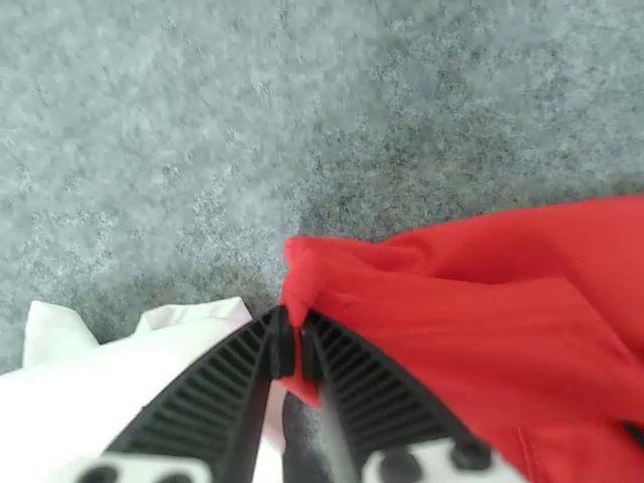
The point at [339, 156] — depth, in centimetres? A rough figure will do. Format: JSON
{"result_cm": 20}
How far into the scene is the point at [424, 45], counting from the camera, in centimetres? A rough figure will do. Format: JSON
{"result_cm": 19}
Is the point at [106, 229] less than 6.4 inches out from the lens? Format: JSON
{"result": false}
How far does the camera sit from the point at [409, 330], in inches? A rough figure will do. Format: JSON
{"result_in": 6}
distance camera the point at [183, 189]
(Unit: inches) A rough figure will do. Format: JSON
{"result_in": 8}
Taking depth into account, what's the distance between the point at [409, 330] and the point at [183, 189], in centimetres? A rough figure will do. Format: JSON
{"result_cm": 12}
